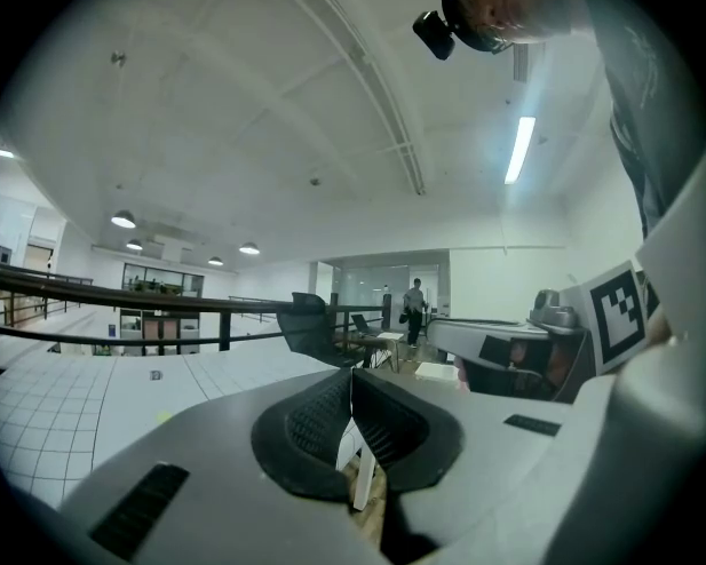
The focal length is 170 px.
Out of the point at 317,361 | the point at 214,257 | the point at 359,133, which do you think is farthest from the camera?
the point at 214,257

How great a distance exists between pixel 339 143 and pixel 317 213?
6.942 ft

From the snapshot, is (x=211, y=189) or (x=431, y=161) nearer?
(x=431, y=161)

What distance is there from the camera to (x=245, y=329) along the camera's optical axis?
5673mm

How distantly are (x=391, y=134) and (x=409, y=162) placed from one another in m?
0.737

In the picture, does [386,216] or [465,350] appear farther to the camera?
[386,216]

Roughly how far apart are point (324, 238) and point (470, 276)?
3.335 m

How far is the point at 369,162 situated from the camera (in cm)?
279.7

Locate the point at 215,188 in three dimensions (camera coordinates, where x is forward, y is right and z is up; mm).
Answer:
(3007, -3114, 2163)

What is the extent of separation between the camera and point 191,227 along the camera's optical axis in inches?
162.43

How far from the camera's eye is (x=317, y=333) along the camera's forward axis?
1.287 m

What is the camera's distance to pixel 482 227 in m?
2.734

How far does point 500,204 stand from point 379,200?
8.279ft

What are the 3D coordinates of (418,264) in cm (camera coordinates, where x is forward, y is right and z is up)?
(486.8, 190.7, 52.0)

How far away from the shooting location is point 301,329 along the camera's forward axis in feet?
3.890

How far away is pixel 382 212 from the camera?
3628mm

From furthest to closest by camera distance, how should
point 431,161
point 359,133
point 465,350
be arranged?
point 431,161 > point 359,133 > point 465,350

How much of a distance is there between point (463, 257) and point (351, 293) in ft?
11.171

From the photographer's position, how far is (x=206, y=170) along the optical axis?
2492mm

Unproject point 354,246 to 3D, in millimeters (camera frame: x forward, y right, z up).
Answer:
(3856, 27, 819)

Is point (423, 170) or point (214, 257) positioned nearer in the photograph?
point (423, 170)

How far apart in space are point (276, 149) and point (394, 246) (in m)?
2.877

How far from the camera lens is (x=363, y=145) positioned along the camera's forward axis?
2.411 meters
